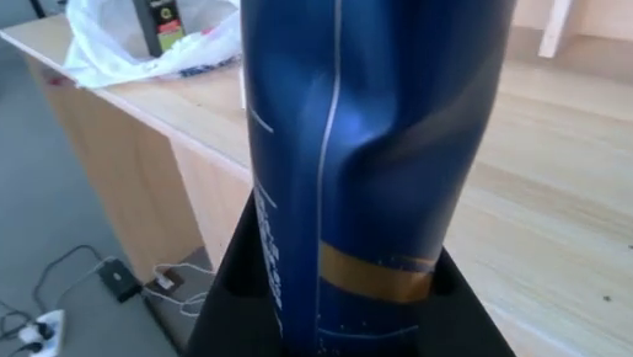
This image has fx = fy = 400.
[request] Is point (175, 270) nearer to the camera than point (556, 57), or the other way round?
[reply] point (556, 57)
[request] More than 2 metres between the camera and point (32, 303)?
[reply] no
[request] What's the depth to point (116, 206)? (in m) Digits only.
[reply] 1.31
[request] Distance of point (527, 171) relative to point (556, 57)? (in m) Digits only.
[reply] 0.24
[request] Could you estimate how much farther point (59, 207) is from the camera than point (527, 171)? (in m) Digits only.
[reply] 1.50
